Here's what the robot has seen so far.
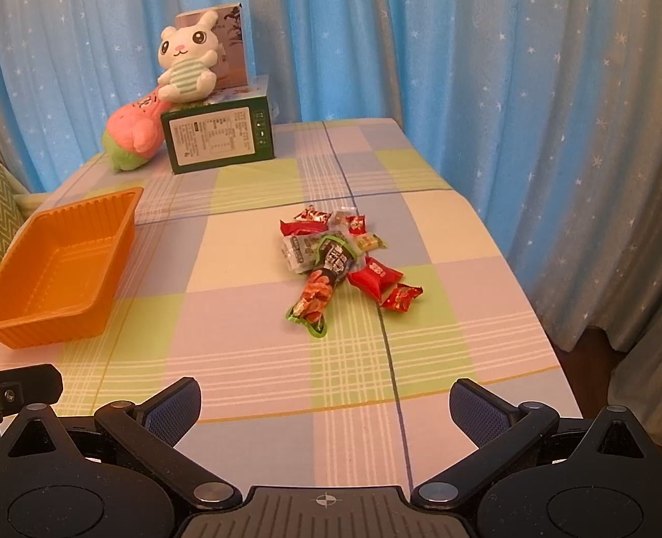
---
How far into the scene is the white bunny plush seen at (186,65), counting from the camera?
60.6 centimeters

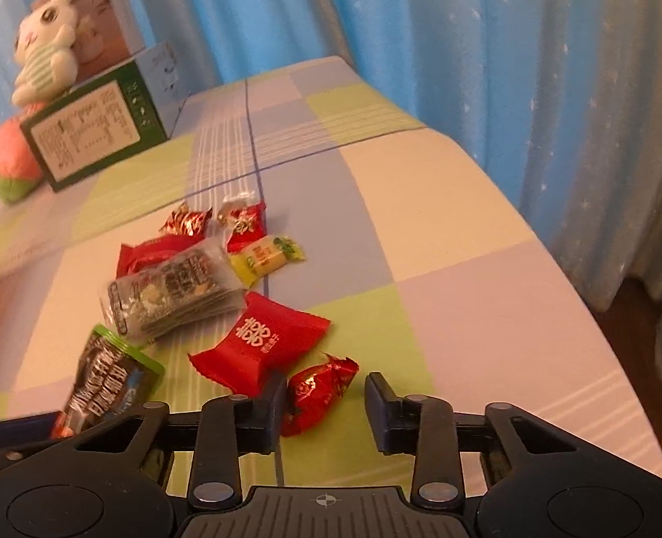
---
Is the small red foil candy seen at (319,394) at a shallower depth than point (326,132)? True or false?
True

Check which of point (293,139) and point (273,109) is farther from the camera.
Point (273,109)

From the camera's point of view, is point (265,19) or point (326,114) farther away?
Point (265,19)

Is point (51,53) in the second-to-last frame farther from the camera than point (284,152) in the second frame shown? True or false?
True

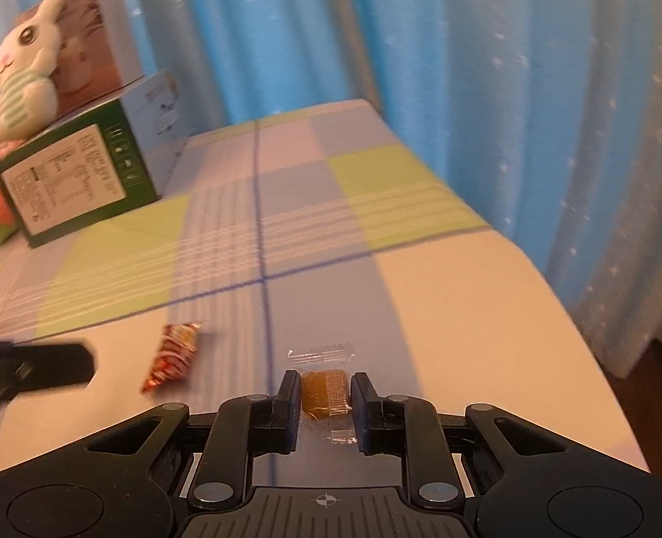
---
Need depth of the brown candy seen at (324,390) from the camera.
13.0 centimeters

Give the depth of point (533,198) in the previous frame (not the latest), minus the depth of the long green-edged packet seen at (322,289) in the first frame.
51.3 centimeters

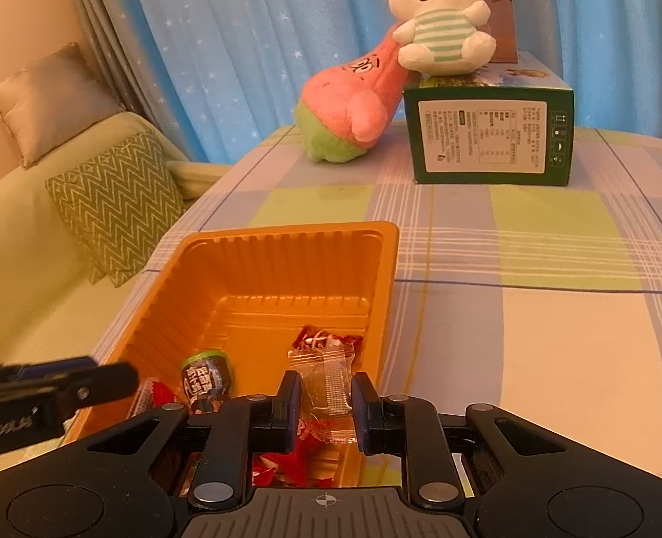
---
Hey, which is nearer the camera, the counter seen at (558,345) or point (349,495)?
Point (349,495)

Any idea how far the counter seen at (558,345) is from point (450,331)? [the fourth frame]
9.1 centimeters

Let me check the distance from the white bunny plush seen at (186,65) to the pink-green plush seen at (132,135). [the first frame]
18.3 centimeters

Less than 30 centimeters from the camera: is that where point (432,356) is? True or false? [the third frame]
True

